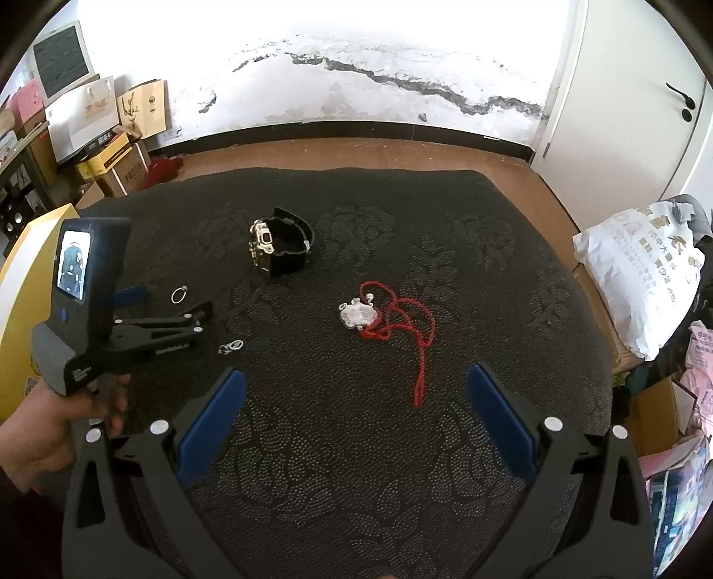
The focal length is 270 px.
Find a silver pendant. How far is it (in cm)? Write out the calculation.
Location: (356, 314)
Opposite edges: (340, 319), (374, 308)
Size in pixels = √((374 − 340)² + (319 − 308)²) = 36 px
True size ≈ 3.1 cm
Distance = focal length × true size ÷ size in pixels = 270 × 3.1 ÷ 36 = 23.2 cm
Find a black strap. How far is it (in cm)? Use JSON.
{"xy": [278, 244], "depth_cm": 25.8}
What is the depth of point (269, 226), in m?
0.267
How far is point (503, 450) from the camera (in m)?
0.072
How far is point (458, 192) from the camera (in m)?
0.364
